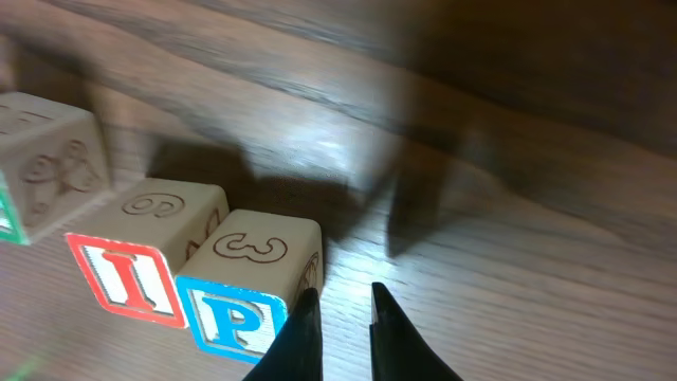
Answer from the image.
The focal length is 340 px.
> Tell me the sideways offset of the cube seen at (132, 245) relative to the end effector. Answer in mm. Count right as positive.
-49
